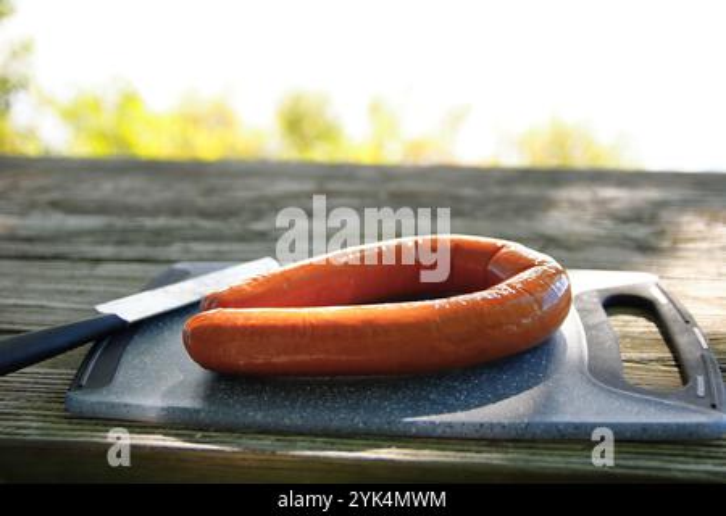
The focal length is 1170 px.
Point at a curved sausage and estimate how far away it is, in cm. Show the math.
Location: (381, 310)
Edge pixels: (184, 336), (568, 291)
Size in the image = sqrt((568 - 184)^2 + (336 - 291)^2) = 387 px
Real size ≈ 20.8 cm
Depth = focal length * real size / size in the image = 1170 * 20.8 / 387 = 62.9 cm
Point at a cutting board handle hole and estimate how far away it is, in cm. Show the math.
Location: (644, 349)
Edge pixels: (615, 303), (670, 389)
Size in the image = sqrt((670 - 615)^2 + (389 - 303)^2) = 102 px
Real size ≈ 6.0 cm
Depth = focal length * real size / size in the image = 1170 * 6.0 / 102 = 68.8 cm
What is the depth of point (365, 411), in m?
0.61
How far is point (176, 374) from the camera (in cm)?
65.2
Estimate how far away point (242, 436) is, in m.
0.61
